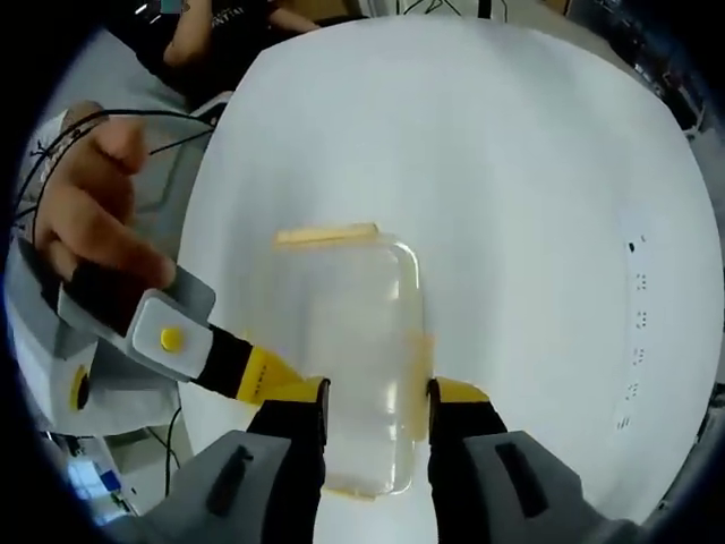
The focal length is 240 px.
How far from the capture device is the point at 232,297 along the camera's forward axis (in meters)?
0.230

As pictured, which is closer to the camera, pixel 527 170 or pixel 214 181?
pixel 527 170

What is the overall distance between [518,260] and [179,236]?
43.7 centimetres

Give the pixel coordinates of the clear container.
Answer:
[347, 363]

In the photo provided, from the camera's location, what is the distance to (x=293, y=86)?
262mm

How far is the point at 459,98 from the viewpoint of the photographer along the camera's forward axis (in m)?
0.207

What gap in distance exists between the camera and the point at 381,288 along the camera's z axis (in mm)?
198

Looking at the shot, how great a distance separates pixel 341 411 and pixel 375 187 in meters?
0.208

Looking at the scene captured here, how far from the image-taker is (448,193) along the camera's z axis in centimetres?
19.7

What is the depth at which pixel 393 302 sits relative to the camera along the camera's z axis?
0.638ft

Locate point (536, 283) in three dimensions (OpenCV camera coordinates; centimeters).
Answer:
(14.1, 0.7, 17.1)

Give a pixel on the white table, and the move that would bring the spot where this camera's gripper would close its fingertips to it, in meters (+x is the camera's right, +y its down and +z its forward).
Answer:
(511, 204), offset (0.114, -0.120, 0.055)

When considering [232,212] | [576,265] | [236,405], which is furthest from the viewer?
[232,212]

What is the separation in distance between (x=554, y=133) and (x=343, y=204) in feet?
0.853

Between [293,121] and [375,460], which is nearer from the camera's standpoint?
[375,460]

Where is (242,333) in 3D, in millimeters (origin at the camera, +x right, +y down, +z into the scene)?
(-136, 61, 221)

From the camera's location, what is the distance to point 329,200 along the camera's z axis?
219mm

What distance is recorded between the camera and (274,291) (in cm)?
21.9

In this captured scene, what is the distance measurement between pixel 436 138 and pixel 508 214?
10.2cm
